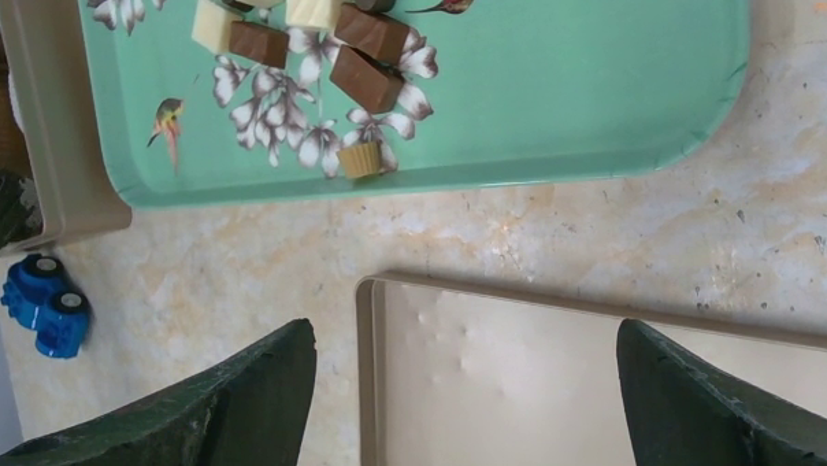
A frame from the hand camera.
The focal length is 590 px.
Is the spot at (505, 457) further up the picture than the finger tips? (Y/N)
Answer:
N.
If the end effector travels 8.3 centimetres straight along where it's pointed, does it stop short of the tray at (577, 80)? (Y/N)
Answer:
Y.
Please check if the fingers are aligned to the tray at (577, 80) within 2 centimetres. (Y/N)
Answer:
N.
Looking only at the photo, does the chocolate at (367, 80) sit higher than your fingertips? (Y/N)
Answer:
Y.
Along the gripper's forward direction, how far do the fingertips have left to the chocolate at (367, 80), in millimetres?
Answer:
Approximately 176 millimetres.
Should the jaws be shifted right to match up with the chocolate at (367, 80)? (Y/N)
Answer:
N.
